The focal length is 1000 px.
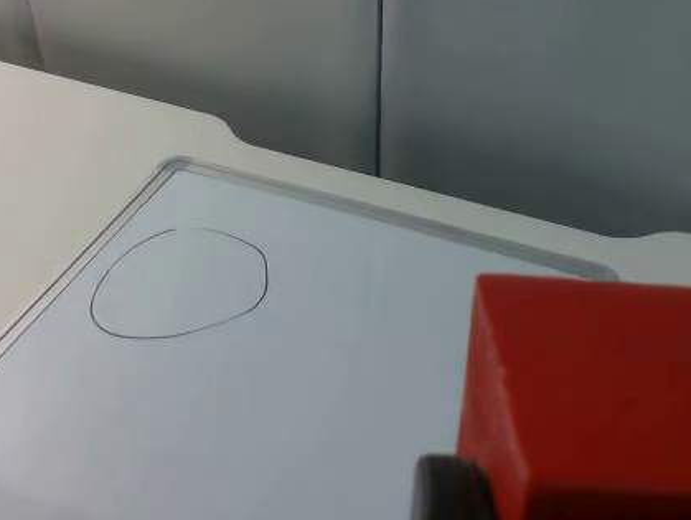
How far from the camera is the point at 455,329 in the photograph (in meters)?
0.718

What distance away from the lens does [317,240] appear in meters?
0.793

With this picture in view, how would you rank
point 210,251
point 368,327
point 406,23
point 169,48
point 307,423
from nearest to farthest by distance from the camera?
point 307,423 < point 368,327 < point 210,251 < point 406,23 < point 169,48

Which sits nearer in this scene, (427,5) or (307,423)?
(307,423)

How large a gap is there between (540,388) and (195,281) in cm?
66.6

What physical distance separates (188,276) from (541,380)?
0.670 metres

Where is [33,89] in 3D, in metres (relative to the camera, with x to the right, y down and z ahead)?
(-0.305, -0.166, 0.975)

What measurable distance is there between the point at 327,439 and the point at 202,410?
0.086 metres

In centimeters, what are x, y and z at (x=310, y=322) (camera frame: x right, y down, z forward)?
(-2.5, 4.5, 72.3)

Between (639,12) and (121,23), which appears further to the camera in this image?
(121,23)

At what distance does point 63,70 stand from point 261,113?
24.3cm

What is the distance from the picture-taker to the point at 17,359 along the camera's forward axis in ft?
2.284

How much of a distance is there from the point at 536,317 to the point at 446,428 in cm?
54.4

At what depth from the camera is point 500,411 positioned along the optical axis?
10.4 centimetres

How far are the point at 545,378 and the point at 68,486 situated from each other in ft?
1.832

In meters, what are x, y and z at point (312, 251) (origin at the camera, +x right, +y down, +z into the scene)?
(-0.026, -0.006, 0.782)

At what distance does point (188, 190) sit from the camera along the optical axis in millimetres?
844

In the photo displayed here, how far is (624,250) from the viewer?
0.798 metres

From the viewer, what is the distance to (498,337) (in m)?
0.113

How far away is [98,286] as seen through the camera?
75.2 cm

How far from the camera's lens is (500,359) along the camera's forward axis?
10.9 centimetres

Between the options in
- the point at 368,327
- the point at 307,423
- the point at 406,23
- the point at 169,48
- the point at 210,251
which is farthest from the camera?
the point at 169,48

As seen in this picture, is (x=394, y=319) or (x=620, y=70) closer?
(x=394, y=319)
